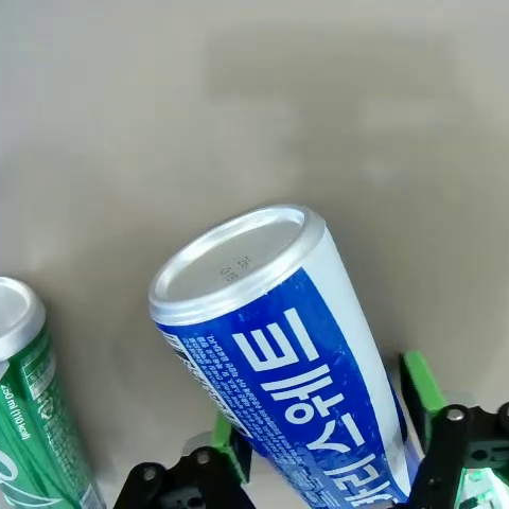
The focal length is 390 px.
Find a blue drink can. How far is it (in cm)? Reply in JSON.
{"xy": [297, 370], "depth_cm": 8.6}
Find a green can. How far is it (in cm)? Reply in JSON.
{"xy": [21, 414], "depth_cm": 9.8}
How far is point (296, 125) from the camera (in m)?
0.11
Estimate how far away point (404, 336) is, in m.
0.15
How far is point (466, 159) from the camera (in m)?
0.12
